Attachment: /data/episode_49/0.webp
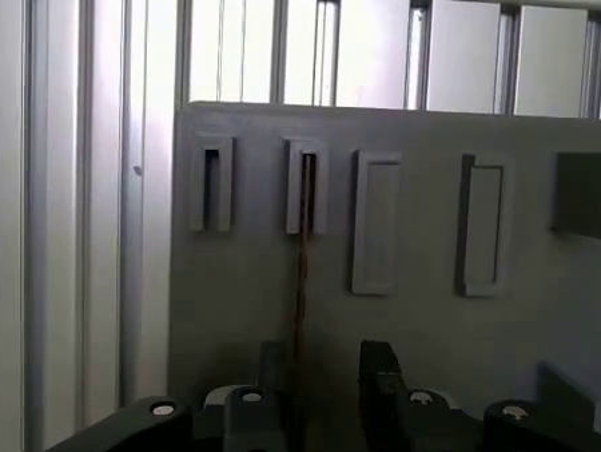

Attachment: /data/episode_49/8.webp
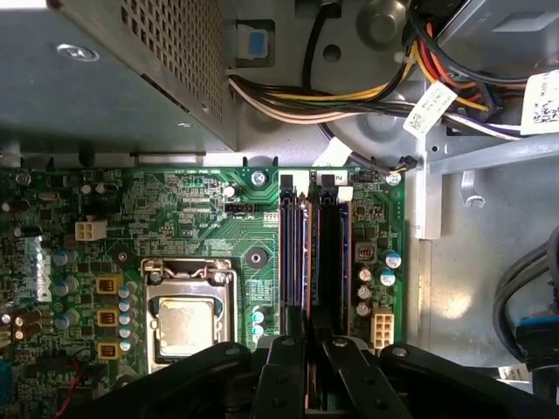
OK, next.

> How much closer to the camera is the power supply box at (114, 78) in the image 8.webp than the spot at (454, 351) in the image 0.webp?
0.159 m
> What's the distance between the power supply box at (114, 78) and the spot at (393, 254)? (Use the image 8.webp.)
0.150 m
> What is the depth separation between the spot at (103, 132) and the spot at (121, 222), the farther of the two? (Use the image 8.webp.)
0.056 m
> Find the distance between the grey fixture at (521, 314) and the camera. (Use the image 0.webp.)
0.233 m
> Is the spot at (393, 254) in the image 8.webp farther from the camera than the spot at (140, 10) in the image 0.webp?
no
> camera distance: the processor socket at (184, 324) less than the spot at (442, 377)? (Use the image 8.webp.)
no
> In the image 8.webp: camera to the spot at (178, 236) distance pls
0.190 m
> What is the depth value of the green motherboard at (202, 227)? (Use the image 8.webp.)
0.190 m
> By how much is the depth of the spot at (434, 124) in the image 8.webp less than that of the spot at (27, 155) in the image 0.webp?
0.040 m
